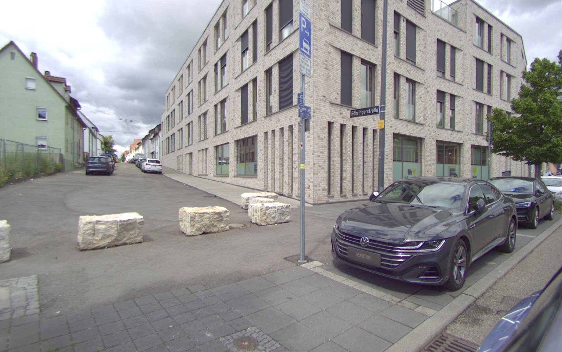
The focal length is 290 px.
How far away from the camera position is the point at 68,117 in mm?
28948

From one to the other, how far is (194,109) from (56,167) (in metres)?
13.1

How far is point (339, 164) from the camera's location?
13374 millimetres

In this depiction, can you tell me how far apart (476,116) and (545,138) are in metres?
11.9

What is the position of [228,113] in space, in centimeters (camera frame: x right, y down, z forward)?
(-366, -427, 2184)

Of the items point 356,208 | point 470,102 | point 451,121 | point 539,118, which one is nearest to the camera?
point 356,208

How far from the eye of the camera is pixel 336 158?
1326cm

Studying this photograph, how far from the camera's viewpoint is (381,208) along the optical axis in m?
4.40

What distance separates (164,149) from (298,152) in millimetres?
42383

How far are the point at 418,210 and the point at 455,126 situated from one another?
20179 millimetres

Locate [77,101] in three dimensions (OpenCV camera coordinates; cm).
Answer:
(-2461, -845, 3573)

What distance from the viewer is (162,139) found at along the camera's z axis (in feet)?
174

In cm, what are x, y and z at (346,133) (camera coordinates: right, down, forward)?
(328, -178, 1378)

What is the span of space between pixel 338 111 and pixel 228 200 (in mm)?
6290

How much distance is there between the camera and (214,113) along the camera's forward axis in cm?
2496

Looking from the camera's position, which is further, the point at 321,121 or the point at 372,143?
the point at 372,143

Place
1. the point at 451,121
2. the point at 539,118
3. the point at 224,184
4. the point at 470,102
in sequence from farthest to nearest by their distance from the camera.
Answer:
1. the point at 470,102
2. the point at 451,121
3. the point at 224,184
4. the point at 539,118

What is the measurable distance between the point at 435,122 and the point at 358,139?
8571 mm

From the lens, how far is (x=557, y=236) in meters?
7.09

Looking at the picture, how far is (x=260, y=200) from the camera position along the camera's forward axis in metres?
8.88

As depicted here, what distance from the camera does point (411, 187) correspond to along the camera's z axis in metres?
6.13

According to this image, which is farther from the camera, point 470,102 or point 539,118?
point 470,102

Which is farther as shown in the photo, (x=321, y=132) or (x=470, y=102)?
(x=470, y=102)
